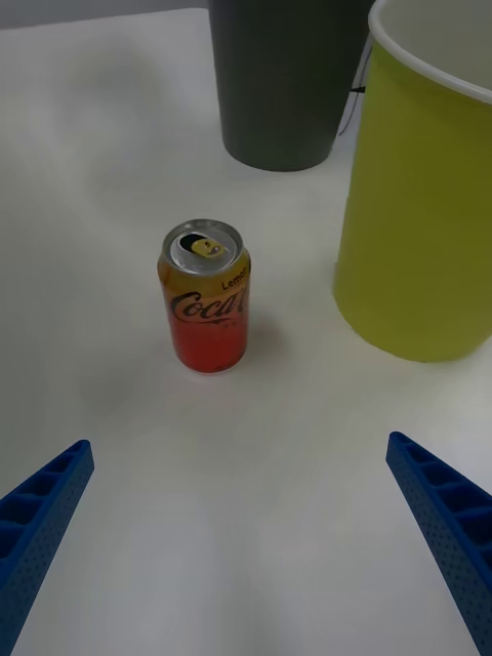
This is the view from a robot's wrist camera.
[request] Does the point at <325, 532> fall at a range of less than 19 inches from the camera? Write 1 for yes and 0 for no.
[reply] 1
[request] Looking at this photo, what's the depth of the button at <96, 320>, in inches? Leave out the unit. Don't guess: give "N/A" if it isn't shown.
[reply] N/A
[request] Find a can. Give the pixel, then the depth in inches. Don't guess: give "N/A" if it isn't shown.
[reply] <206, 298>, 10.5 inches
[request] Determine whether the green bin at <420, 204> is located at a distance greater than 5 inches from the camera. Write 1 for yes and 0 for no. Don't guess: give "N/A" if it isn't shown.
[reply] 1
